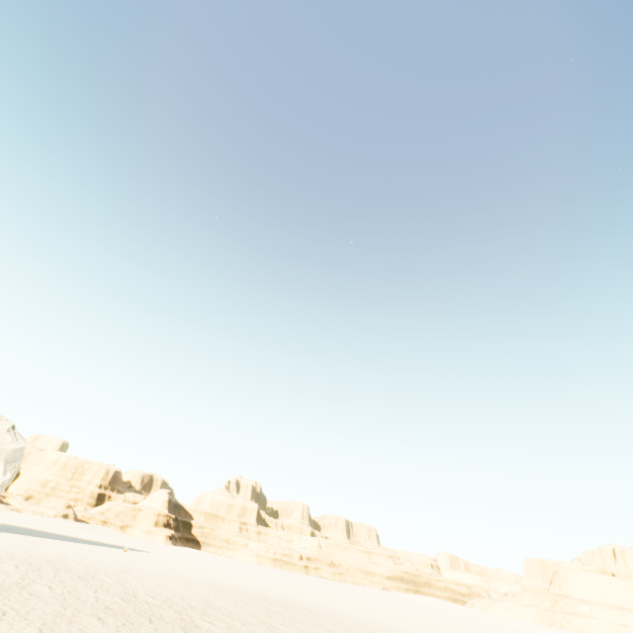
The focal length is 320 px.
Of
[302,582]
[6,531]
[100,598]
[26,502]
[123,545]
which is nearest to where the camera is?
[100,598]

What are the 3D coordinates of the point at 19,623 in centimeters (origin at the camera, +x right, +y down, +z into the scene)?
(-627, 648, 668)

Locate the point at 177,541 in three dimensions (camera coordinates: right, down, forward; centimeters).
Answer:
(-2870, 4648, 6538)

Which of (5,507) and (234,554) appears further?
(234,554)

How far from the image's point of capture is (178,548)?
59.6m

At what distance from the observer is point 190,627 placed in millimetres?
9242

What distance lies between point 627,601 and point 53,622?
87.1m

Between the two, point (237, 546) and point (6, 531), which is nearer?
point (6, 531)

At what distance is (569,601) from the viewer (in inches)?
2143

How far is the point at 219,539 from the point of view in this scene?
77375mm

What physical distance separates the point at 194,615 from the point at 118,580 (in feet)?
19.7

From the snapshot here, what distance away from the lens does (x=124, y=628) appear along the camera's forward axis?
25.8 feet

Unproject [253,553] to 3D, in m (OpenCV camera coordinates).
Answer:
(-14.72, 55.52, 74.19)

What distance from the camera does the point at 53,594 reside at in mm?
9438

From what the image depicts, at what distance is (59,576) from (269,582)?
1003 inches

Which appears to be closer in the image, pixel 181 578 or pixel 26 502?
pixel 181 578

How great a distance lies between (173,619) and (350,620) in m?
12.8

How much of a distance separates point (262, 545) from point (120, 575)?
7746 centimetres

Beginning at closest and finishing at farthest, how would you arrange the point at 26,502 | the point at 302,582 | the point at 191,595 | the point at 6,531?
the point at 191,595 < the point at 6,531 < the point at 302,582 < the point at 26,502

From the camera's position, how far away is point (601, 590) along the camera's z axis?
56.7 m

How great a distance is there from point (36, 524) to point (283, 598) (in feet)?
119

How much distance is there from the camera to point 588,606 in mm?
52906

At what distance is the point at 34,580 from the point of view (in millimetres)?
10695
